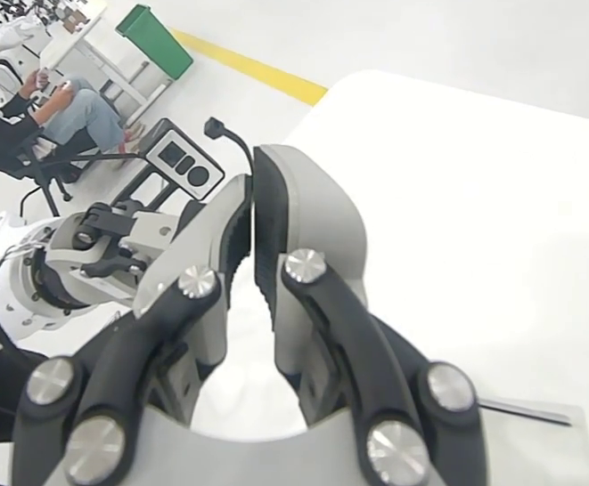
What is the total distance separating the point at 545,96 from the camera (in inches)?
43.98

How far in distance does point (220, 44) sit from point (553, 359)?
2594 mm

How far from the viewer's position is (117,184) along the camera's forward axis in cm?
218.1

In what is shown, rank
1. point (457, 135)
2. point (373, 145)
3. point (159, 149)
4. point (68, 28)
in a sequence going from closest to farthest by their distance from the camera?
point (159, 149) < point (457, 135) < point (373, 145) < point (68, 28)

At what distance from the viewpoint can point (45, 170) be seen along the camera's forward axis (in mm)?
2011

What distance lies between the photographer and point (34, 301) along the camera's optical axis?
0.275m

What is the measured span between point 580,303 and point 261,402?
0.840 feet

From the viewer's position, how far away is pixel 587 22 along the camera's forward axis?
113.4cm

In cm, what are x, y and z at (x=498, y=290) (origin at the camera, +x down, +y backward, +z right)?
(3.0, -32.2, 14.7)

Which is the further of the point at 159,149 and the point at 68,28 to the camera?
the point at 68,28

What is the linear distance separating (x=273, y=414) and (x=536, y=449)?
0.188 m

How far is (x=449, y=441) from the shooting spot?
0.073 m

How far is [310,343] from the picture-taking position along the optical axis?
0.089 meters

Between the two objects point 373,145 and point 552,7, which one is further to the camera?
point 552,7

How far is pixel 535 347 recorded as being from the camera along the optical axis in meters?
0.298

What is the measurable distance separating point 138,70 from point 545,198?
3.055 metres

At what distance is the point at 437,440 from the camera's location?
2.86 inches

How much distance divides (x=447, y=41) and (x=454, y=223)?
1313mm

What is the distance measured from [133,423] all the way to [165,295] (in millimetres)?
26

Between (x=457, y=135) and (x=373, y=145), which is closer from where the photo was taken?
(x=457, y=135)

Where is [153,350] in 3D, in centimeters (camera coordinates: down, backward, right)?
(1.9, -7.7, -2.7)

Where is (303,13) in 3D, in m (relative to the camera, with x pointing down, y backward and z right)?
(-1.270, -2.002, 0.048)

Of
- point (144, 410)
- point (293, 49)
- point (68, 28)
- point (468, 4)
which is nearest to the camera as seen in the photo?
point (144, 410)
